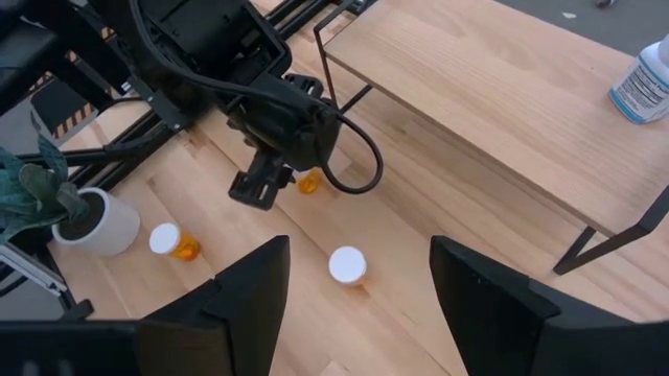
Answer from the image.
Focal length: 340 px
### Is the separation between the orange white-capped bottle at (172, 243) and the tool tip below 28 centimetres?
nope

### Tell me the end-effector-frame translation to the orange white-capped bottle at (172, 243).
23.1 centimetres left, 18.0 centimetres down, 31.8 centimetres forward

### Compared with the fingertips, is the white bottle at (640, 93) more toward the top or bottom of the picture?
top

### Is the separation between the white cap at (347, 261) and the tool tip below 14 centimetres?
nope

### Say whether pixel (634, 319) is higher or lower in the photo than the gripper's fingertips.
lower

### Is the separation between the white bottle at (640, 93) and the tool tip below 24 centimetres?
nope

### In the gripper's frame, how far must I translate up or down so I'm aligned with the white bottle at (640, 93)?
2.9 centimetres up

